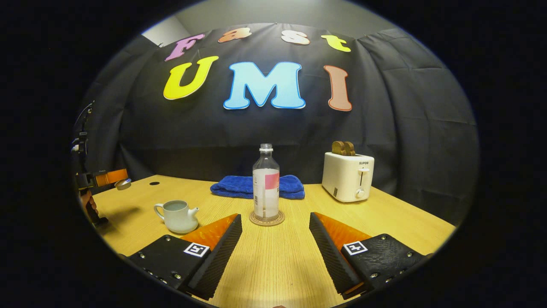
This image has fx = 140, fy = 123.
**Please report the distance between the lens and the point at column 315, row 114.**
548 mm

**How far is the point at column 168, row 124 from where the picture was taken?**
498 mm

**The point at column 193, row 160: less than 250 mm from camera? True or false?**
false

